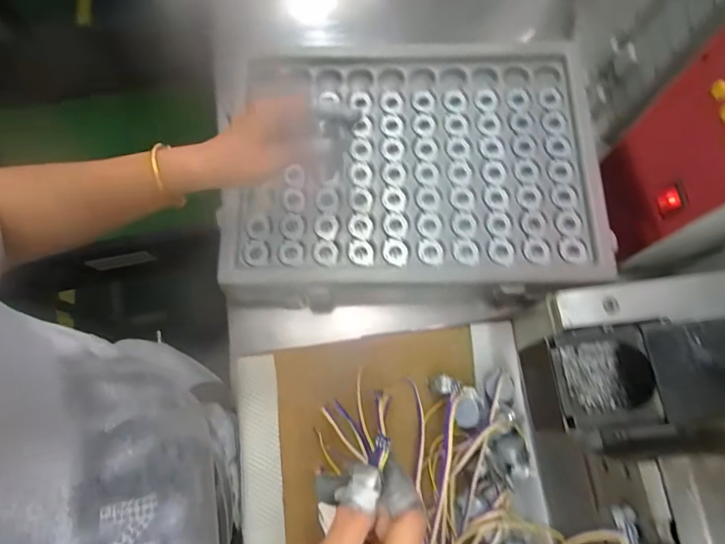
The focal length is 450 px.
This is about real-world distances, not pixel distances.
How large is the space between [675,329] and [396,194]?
0.944 ft

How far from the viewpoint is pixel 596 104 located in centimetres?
54.7

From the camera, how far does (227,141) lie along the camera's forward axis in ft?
1.202

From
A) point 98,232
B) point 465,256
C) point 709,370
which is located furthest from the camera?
point 465,256

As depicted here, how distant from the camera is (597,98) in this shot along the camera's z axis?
54.9 cm

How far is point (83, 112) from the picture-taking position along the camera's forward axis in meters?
0.986

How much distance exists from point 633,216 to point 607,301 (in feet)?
0.562

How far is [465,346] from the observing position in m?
0.419

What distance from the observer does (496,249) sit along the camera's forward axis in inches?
18.19

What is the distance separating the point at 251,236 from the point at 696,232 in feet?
1.356

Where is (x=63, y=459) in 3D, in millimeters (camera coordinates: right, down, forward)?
(-140, 87, 208)

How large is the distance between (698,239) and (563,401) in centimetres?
25.3

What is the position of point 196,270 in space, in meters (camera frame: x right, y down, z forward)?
(-0.282, -0.004, 0.757)

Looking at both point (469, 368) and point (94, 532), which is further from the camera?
point (469, 368)

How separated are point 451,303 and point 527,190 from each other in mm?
148

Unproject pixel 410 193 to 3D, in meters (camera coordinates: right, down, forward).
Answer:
(0.052, -0.085, 0.481)

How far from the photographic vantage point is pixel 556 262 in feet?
1.489

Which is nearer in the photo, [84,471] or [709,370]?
[84,471]

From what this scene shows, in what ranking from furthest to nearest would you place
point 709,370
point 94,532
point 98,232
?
point 98,232 > point 709,370 > point 94,532

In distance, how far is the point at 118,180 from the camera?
0.367 m

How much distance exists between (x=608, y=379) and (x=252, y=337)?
356 millimetres

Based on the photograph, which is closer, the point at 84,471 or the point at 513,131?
the point at 84,471

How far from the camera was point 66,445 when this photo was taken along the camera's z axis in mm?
211
